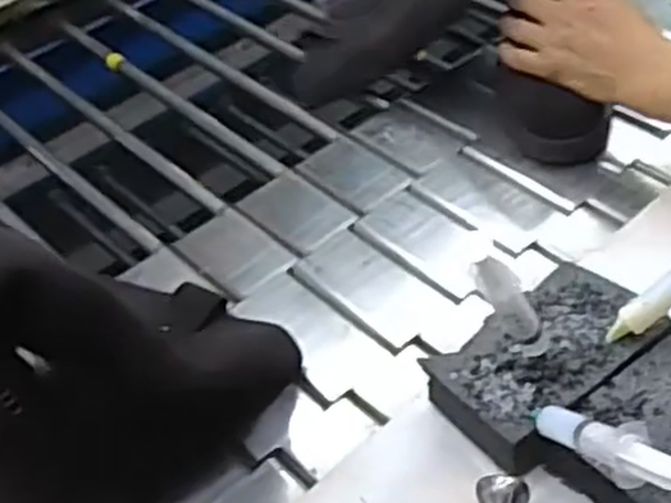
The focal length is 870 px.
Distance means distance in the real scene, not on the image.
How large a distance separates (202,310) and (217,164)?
1.895 ft

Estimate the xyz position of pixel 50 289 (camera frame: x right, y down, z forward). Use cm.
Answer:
(-13.5, 2.0, 44.4)

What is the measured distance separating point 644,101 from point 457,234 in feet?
0.583

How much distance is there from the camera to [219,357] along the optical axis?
23.14 inches

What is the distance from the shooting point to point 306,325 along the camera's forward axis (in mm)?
646

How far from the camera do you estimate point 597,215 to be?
680 millimetres

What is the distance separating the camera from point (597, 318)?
1.611ft

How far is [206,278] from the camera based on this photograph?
697 millimetres

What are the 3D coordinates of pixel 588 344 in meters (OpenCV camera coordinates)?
(0.144, 0.053, 0.476)

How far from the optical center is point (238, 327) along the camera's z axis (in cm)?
61.6

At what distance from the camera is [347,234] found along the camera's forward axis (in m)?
0.709

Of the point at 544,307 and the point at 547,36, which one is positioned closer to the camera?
the point at 544,307

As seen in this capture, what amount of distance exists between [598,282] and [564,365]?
70 mm

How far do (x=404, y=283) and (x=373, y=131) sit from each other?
0.198m

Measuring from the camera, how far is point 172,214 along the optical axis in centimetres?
116.2

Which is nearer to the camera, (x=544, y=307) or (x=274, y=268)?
(x=544, y=307)

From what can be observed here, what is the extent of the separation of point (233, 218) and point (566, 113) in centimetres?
29.6

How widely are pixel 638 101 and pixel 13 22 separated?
0.666m

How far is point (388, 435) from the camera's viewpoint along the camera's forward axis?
1.633 feet

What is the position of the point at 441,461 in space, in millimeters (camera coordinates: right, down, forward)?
(59, 118, 474)
